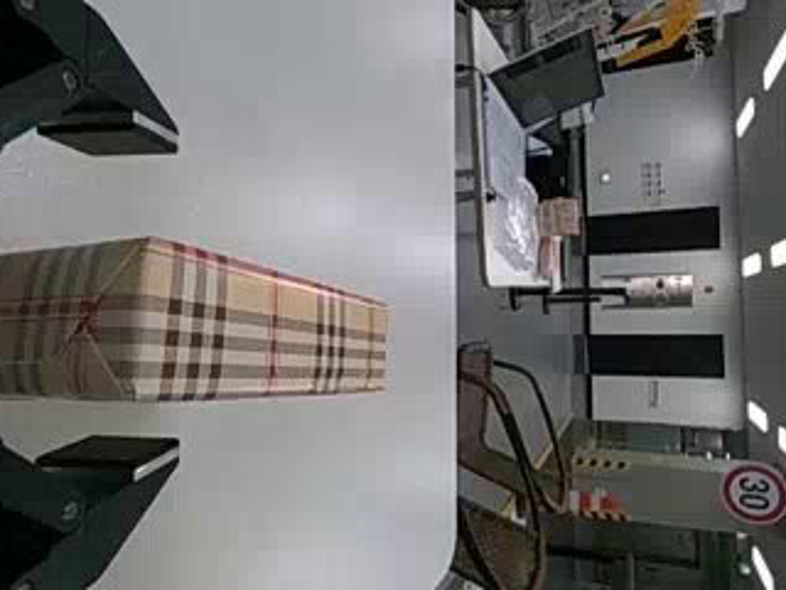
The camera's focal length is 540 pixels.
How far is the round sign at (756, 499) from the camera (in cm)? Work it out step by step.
Physical size ≈ 45.7 cm
Edges: (756, 465), (756, 524)
Apparent size = 524 - 465 = 59 px
Distance = focal length * physical size / apparent size = 540 * 45.7 / 59 = 418.3 cm
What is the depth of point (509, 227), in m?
1.257
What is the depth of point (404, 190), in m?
0.480
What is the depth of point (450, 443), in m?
0.559
